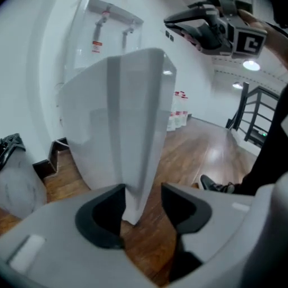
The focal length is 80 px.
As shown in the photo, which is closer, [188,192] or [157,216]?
[188,192]

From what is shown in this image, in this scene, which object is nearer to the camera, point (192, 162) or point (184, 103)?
point (192, 162)

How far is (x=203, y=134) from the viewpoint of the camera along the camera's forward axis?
1.089 m

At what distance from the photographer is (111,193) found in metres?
0.079

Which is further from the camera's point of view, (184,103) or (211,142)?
(184,103)

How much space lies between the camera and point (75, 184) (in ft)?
0.987

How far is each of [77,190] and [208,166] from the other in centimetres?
77.6

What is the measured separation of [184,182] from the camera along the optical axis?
395mm

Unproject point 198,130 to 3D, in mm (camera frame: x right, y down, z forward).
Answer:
(874, -208, 1227)

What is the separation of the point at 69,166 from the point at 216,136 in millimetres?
1745

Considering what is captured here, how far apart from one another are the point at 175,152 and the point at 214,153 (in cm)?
41.6

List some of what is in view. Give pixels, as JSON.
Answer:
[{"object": "door", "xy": [123, 112]}]

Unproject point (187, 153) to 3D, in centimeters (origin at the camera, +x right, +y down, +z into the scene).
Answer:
(34.4, 7.8, 63.3)

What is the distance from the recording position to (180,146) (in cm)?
72.4

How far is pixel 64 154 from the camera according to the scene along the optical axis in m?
0.471

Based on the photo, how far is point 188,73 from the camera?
1.309 m

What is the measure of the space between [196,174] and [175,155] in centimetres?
20.1

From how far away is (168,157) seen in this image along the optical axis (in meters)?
0.578
